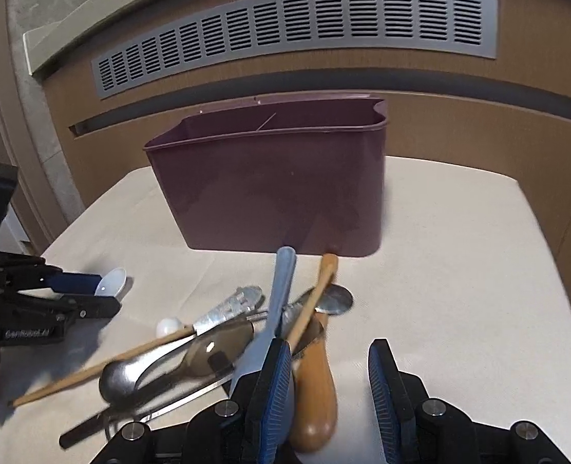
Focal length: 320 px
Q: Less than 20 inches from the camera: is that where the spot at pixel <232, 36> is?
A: Yes.
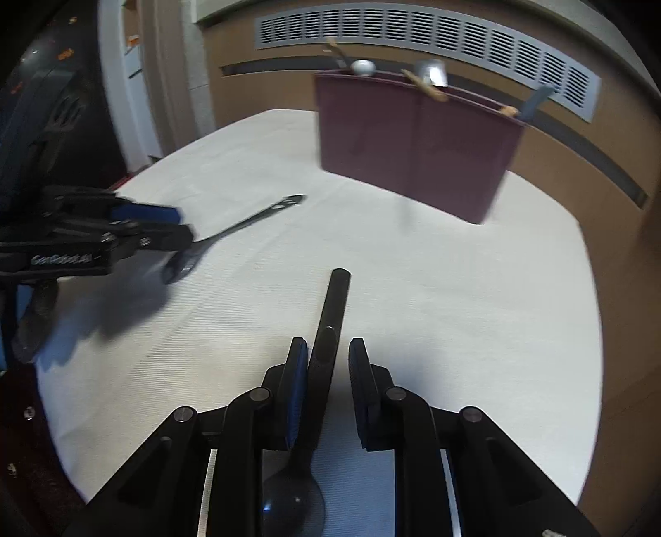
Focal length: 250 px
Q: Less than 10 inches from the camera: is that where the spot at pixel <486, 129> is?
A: Yes.
